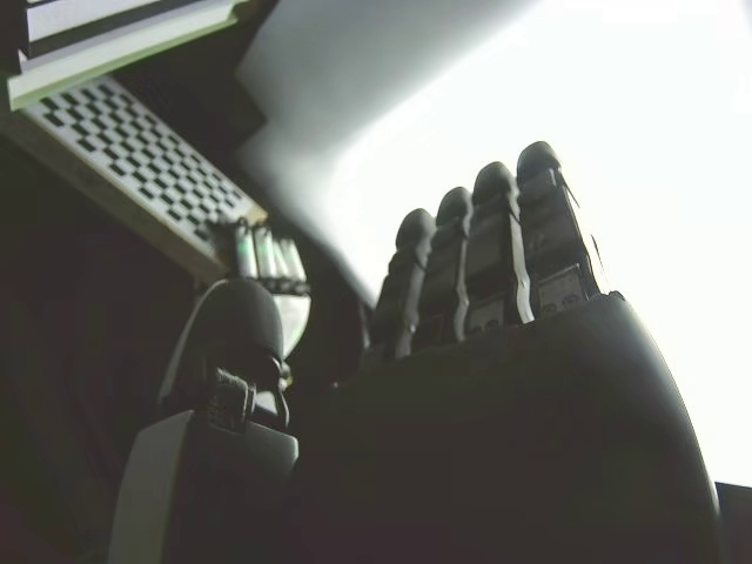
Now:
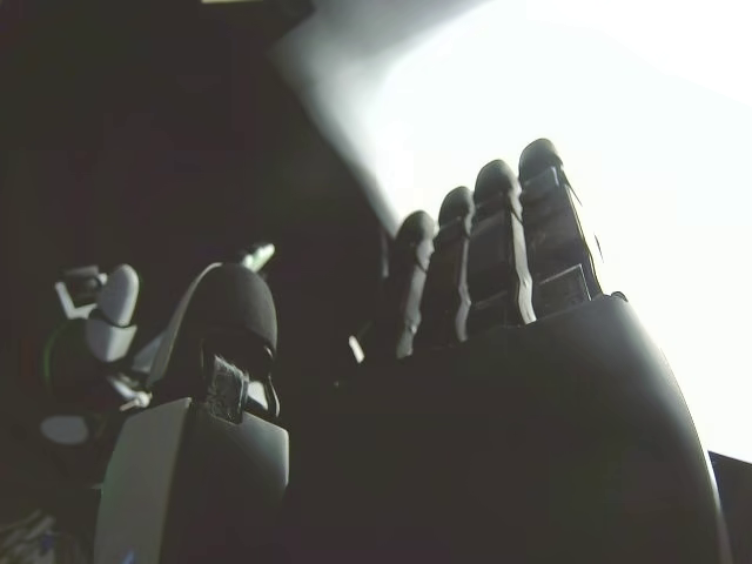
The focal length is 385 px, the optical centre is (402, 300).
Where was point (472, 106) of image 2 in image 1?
[415, 183]
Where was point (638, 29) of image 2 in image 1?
[538, 103]
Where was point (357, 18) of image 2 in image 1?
[304, 122]
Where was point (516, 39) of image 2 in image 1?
[439, 124]
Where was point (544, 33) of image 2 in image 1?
[461, 116]
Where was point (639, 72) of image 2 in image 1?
[548, 137]
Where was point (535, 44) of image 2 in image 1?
[455, 126]
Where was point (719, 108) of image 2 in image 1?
[624, 157]
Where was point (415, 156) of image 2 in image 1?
[375, 231]
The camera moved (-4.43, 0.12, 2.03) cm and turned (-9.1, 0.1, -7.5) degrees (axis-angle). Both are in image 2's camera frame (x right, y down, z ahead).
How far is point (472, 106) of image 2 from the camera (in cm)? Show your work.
In image 1: (415, 183)
Lens distortion: small
Without the rotation = (415, 183) rotated by (9.1, -0.1, 7.5) degrees = (435, 115)
Shift in x = 435 - 472 = -37 px
Pixels from centre = 435 - 402 = 33 px
Depth = (focal length * move right - pixels from centre * move ahead) / shift = (385 * (-4.43) - 33 * 2.03) / (-37) = (-1705.55 - 66.99) / (-37) = -1772.54 / (-37) = 47.9 cm
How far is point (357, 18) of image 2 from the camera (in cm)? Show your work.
In image 1: (304, 122)
Lens distortion: small
Without the rotation = (304, 122) rotated by (9.1, -0.1, 7.5) degrees = (324, 28)
Shift in x = 324 - 357 = -33 px
Pixels from centre = 324 - 402 = -78 px
Depth = (focal length * move right - pixels from centre * move ahead) / shift = (385 * (-4.43) - (-78) * 2.03) / (-33) = (-1705.55 - (-158.34)) / (-33) = -1547.21 / (-33) = 46.9 cm
